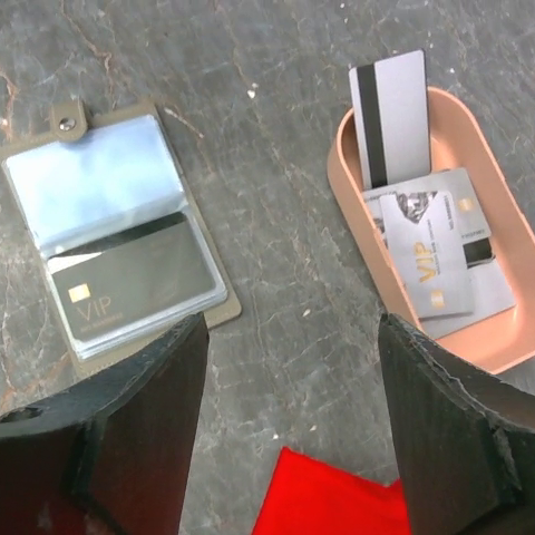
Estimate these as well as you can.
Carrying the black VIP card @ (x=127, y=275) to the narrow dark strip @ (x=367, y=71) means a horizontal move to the right in the frame.
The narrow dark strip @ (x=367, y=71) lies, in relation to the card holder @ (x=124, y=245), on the right side of it in the image.
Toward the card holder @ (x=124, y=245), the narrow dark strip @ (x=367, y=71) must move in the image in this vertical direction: down.
